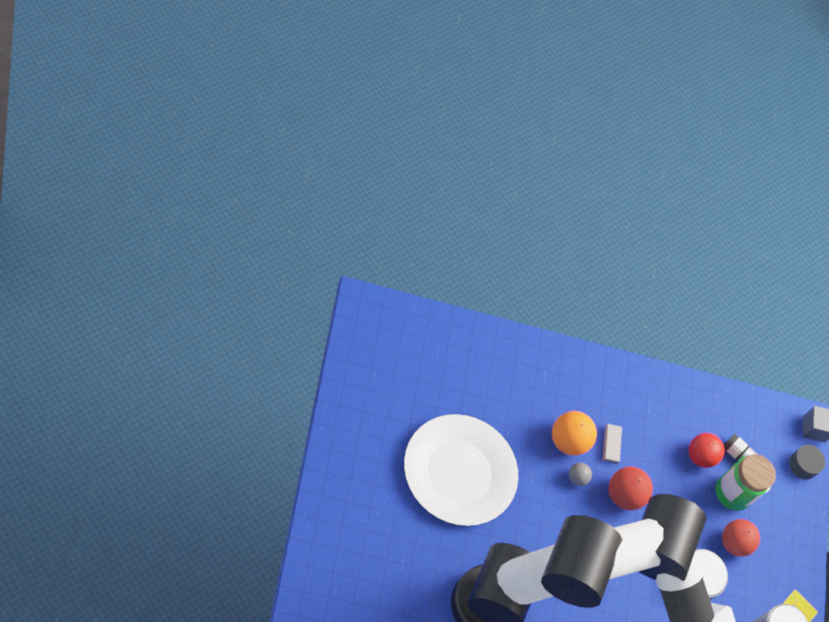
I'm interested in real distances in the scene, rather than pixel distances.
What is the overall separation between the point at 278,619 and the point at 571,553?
1.653ft

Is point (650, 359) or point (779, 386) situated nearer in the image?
point (650, 359)

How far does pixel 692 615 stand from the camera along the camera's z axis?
2488 millimetres

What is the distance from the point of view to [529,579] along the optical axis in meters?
2.461

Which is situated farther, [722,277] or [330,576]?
[722,277]

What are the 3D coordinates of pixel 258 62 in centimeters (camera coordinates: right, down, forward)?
(-36.8, -58.7, 388.9)

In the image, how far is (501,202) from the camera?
3.884 meters

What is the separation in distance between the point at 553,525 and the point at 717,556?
11.19 inches

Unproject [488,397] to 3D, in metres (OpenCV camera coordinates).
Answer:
(0.128, 0.149, 2.843)

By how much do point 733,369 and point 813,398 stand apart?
0.672 ft

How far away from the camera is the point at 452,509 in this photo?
2.720m

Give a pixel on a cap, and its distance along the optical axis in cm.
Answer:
(807, 462), 291.2 cm

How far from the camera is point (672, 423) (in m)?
2.913

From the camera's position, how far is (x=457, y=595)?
103.47 inches

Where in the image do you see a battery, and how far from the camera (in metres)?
(737, 448), 2.888 metres

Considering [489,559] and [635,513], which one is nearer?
[489,559]

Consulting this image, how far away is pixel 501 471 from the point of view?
2774 mm

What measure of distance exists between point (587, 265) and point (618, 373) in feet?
3.156

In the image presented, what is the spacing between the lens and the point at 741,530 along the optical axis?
2785 millimetres
